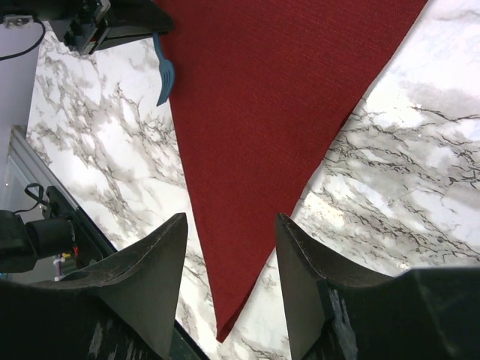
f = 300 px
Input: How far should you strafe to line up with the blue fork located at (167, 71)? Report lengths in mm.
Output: left 74 millimetres
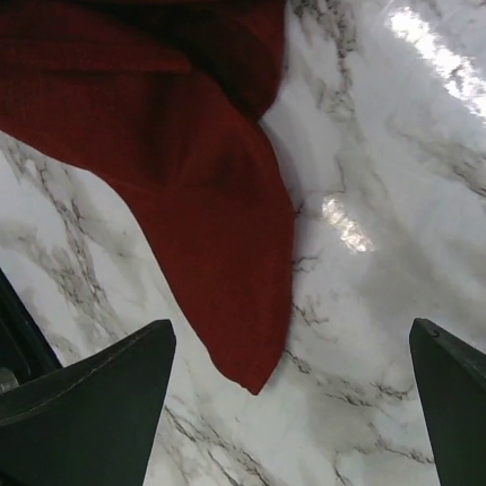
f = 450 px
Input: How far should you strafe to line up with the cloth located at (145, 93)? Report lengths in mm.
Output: left 62 millimetres
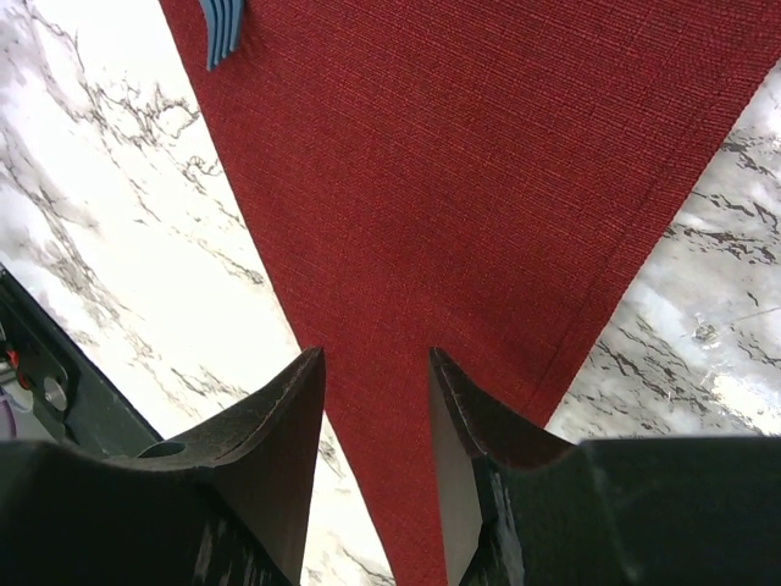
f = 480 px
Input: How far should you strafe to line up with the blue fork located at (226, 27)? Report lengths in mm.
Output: left 59 millimetres
